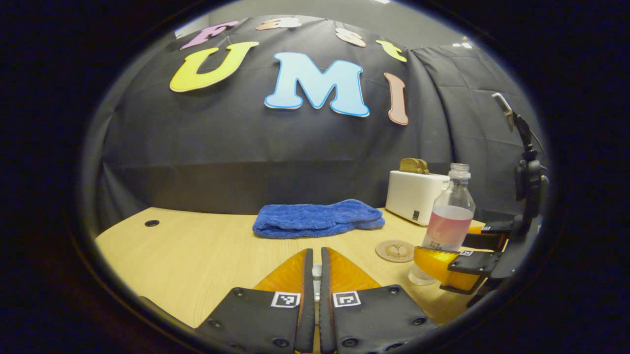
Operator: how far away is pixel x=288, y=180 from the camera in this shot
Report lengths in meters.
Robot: About 0.492 meters.
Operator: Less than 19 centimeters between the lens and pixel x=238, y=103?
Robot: No.
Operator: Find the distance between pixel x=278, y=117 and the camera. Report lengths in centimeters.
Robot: About 45.2 centimeters.
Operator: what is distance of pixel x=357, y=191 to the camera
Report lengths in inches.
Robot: About 22.2 inches.
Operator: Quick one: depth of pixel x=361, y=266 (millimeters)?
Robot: About 227 millimeters.
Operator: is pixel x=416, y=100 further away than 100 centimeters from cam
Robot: No.
